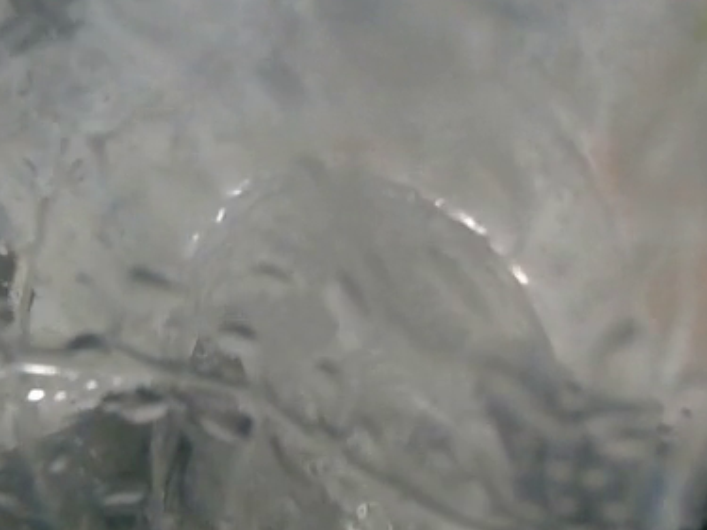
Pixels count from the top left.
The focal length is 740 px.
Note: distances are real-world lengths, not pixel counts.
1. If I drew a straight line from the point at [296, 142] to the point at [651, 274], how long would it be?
4.3 in.
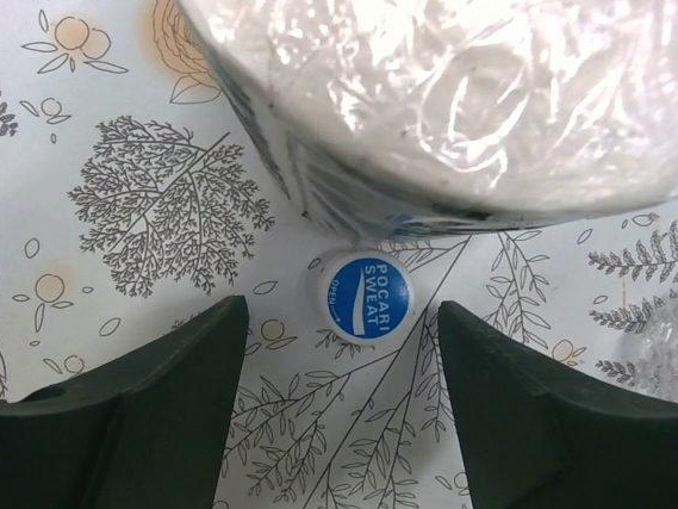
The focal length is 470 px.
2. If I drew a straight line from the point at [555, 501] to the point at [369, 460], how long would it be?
3.8 in.
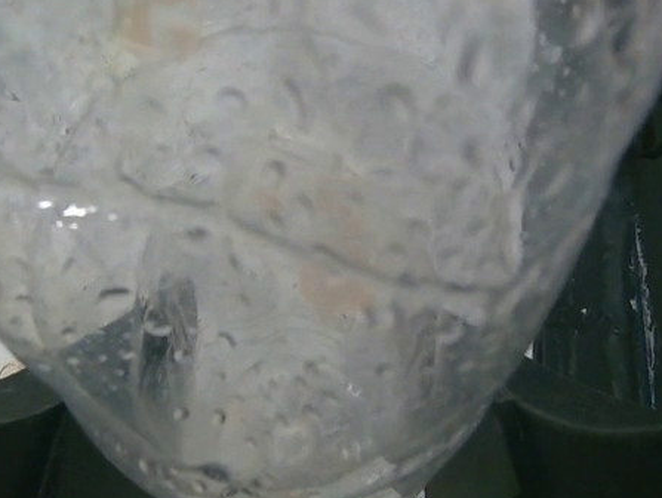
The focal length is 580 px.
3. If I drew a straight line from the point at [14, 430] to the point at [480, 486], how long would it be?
2.5 in.
